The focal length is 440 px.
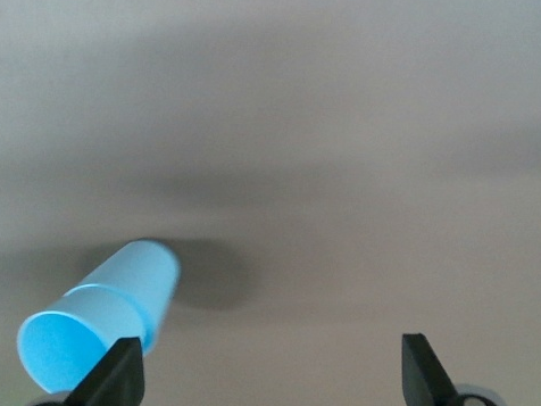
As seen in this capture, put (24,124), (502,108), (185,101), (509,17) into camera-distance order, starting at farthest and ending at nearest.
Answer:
(24,124) > (185,101) > (502,108) > (509,17)

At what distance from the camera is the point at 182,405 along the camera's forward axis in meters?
0.52

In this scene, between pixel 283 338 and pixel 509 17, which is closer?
pixel 509 17

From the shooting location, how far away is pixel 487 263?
36.8 cm

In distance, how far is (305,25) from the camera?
0.31m

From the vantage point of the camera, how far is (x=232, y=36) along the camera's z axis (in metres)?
0.32

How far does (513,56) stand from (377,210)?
0.15 meters

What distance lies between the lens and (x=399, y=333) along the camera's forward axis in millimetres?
419

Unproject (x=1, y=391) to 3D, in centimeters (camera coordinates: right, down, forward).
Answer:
(-31.5, 22.1, 55.1)

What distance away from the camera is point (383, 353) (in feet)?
1.42

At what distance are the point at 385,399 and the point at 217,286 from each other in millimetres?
215

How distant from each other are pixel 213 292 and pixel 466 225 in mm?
242

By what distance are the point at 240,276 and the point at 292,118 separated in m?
0.16

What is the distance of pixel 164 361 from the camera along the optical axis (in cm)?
49.0

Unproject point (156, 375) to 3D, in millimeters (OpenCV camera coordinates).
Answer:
(-125, 190, 503)

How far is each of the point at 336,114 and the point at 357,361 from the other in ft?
0.84

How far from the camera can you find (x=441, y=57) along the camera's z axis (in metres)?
0.30

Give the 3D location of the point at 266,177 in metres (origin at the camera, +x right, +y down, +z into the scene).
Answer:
(-0.003, -0.021, 0.370)

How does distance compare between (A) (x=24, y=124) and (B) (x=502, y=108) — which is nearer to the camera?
(B) (x=502, y=108)

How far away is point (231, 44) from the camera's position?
326 mm

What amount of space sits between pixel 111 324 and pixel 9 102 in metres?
0.21

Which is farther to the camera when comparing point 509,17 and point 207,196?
point 207,196

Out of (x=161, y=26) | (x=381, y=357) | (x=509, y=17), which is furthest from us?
(x=381, y=357)
